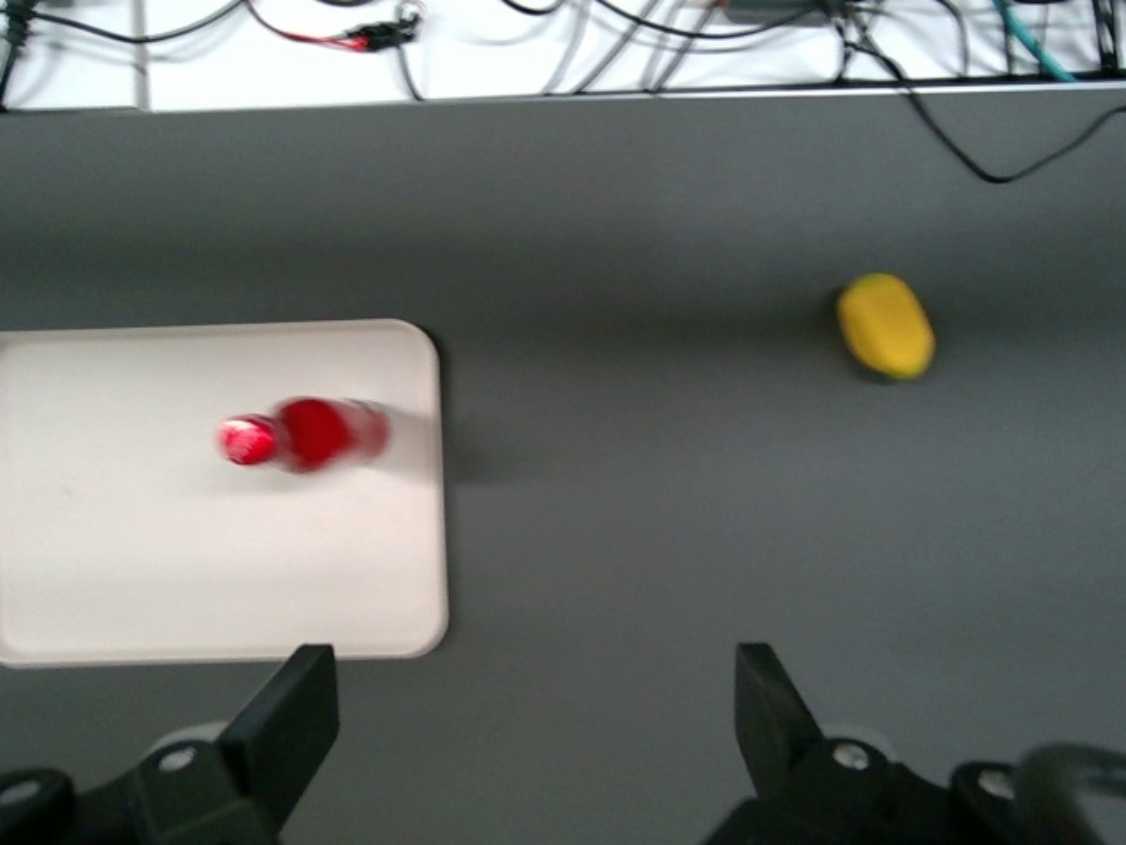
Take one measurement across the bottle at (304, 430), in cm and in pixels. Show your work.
Physical span ~ 4.5 cm
Edge pixels: (304, 398), (304, 470)
Apparent span = 470 - 398 = 72 px
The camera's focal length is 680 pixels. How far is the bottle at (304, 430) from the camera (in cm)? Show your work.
Distance from the camera = focal length * physical span / apparent span = 680 * 4.5 / 72 = 42.5 cm
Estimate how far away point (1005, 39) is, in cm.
54.3
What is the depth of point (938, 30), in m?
0.54
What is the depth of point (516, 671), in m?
0.55
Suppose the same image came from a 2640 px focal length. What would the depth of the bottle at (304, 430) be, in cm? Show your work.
Distance from the camera = focal length * physical span / apparent span = 2640 * 4.5 / 72 = 165.0 cm
